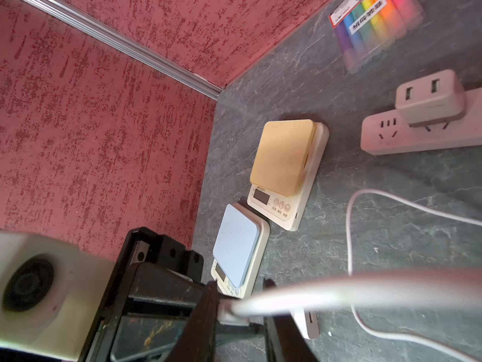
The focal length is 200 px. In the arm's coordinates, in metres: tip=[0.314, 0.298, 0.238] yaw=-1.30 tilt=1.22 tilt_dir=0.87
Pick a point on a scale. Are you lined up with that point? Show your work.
Scale: pixel (237, 247)
Going straight down, the gripper lands at: (420, 285)
Gap right in the image ≈ -0.274 m
Gap up in the image ≈ 0.056 m
Image right, in the arm's axes = (cos(yaw), sin(yaw)) = (cos(-1.30), sin(-1.30)) = (0.267, -0.964)
Image up, in the arm's axes = (-sin(yaw), cos(yaw)) = (0.964, 0.267)
Move = gap right × image right + gap up × image up = -0.274 × (0.267, -0.964) + 0.056 × (0.964, 0.267) = (-0.019, 0.279) m
Target = tip + move = (0.314, 0.298) + (-0.019, 0.279) = (0.295, 0.577) m
Distance to move = √((-0.019)² + 0.279²) = 0.280 m
Lined up (within 0.02 m)? 0.280 ≥ 0.02, so no
